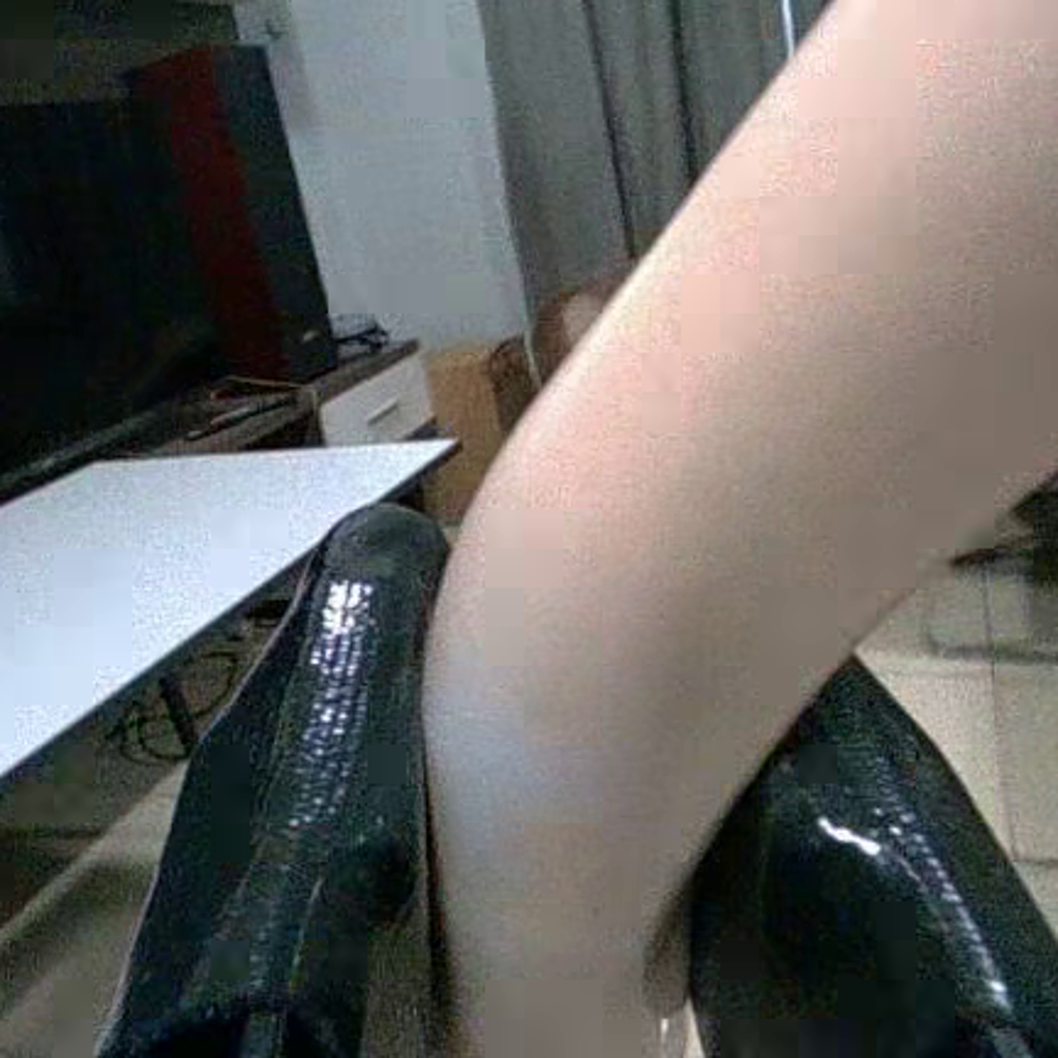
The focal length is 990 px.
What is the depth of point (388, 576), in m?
0.073
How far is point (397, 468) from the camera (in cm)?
104.8
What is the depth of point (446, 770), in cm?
6.3
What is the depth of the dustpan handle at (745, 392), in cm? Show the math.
Physical size ≈ 2.5 cm
Edge pixels: (616, 296), (957, 550)
Apparent size = √((957 − 616)² + (550 − 296)²) = 425 px
Distance = focal length × physical size / apparent size = 990 × 2.5 / 425 = 5.8 cm
